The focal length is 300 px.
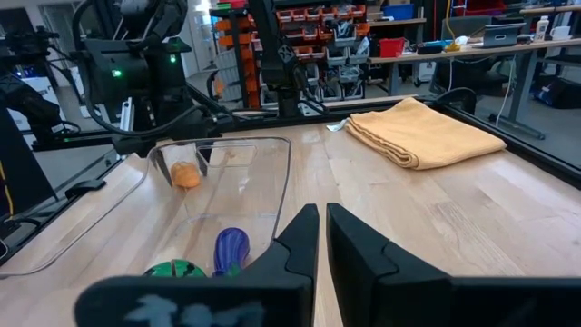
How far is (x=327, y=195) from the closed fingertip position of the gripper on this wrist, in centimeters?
28.0

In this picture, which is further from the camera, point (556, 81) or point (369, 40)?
point (556, 81)

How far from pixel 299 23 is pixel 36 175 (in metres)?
1.713

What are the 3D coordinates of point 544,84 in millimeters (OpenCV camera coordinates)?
(2120, -659, 2448)

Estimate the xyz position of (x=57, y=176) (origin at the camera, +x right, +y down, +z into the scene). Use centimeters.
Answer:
(-153.5, 8.6, 196.7)

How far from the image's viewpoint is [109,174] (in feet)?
1.638

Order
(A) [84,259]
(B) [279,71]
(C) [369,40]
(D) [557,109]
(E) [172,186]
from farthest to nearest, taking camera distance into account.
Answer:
(D) [557,109] → (C) [369,40] → (B) [279,71] → (E) [172,186] → (A) [84,259]

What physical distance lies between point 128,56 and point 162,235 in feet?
0.699

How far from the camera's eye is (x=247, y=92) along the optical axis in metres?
1.883

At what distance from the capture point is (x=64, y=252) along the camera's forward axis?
32.8 centimetres

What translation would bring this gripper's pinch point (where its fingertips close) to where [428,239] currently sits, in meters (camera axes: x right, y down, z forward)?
(0.131, 0.057, 0.188)

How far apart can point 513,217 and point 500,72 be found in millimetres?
2298

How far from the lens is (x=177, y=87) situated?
0.402m

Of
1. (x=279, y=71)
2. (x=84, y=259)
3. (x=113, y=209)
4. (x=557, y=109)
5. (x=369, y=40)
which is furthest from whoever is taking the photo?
(x=557, y=109)

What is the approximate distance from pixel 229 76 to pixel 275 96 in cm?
140.8

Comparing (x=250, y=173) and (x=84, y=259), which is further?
(x=250, y=173)

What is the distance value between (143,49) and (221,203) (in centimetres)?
21.4

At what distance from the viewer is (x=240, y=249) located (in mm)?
274

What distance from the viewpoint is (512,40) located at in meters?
1.676

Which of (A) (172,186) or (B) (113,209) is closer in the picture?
(B) (113,209)

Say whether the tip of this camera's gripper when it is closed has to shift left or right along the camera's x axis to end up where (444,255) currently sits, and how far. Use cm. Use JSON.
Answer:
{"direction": "right", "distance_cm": 13.5}

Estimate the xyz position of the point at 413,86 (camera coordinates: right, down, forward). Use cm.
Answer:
(115.2, -70.8, 272.8)

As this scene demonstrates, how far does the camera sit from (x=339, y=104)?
0.682 m

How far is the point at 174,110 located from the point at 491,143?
461 mm

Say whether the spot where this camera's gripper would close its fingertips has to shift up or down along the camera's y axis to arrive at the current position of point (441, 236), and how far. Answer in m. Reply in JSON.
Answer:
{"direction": "down", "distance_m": 0.055}

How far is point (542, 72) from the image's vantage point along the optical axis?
2557 millimetres

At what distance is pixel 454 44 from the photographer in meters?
1.704
